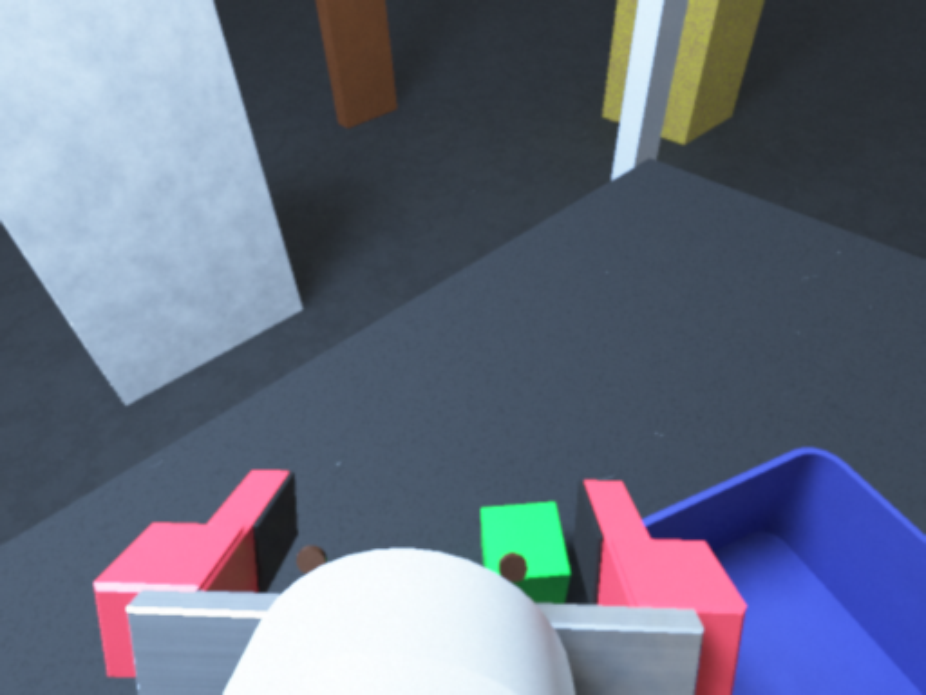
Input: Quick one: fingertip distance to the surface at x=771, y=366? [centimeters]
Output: 35.2 centimetres
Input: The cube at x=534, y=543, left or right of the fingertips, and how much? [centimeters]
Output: 3.9 centimetres right
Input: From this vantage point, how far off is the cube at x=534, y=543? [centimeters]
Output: 29.3 centimetres
